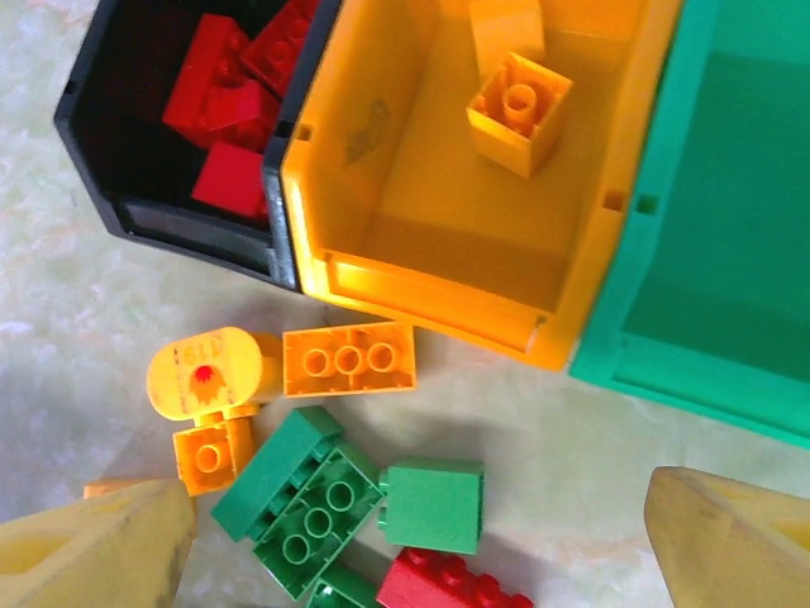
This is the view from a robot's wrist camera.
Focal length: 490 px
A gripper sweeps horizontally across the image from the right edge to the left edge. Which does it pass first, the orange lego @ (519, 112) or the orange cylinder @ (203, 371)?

The orange lego

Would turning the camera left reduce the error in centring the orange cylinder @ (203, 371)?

Yes

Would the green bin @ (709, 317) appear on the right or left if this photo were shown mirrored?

Left

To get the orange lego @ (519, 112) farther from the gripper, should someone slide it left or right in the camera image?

Right

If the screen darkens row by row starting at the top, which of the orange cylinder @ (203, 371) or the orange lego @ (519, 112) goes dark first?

The orange lego

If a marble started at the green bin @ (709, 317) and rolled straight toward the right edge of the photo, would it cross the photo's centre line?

No

